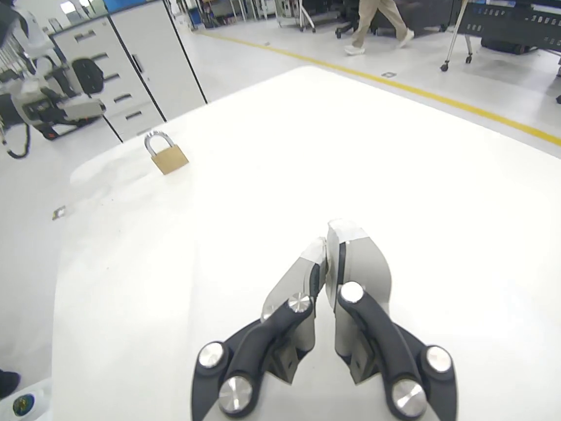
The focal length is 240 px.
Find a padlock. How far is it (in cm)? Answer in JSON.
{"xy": [171, 159], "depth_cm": 38.1}
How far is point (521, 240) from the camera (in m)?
0.21
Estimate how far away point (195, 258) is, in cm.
26.5
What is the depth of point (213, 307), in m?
0.22
